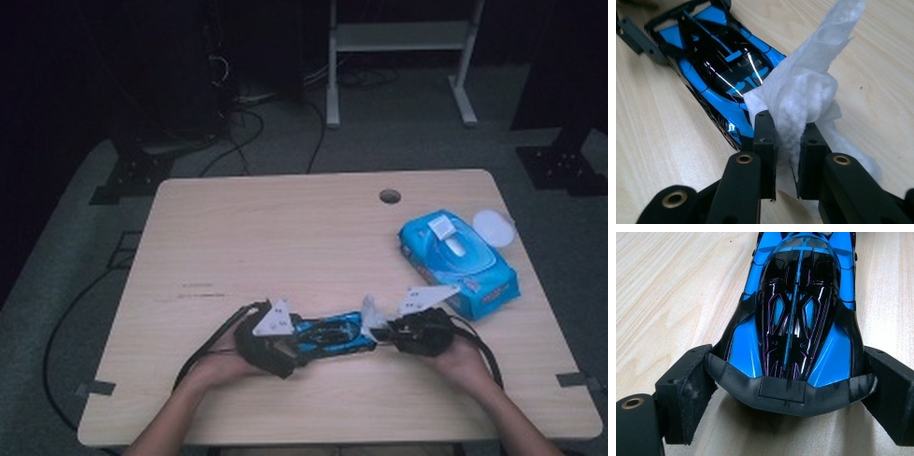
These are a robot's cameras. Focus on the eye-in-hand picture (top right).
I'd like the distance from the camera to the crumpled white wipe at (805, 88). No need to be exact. Estimated at 82 mm.
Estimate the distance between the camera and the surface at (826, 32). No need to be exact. 79 mm or so.
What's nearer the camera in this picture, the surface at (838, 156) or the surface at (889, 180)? It's the surface at (838, 156).
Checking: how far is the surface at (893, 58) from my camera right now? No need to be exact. Around 167 mm.
